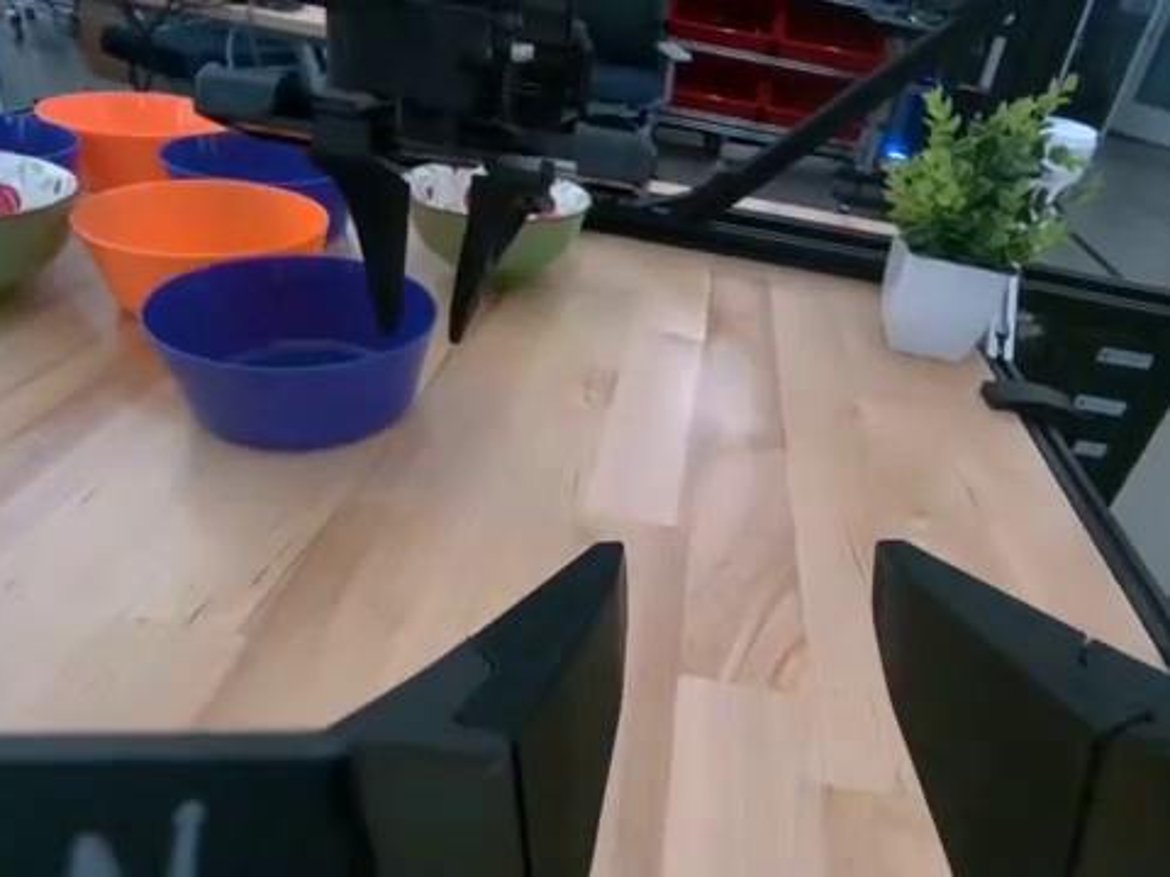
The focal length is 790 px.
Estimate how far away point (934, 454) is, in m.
0.43
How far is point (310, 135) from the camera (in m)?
0.32
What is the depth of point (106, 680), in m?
0.23
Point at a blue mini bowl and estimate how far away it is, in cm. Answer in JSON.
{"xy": [25, 135], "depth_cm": 49.4}
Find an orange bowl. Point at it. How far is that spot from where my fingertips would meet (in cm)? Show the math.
Where the fingertips would meet: at (757, 585), depth ≈ 11.0 cm
Orange bowl: at (159, 230), depth ≈ 45.4 cm
Ahead = object depth - fingertip depth = 45.4 - 11.0 = 34.4 cm
Right of the fingertips ≈ -31.4 cm
Down from the fingertips ≈ -14.5 cm
Straight-line distance = sqrt(ahead^2 + right^2 + down^2) = sqrt(34.4^2 + (-31.4)^2 + (-14.5)^2) = 48.8 cm
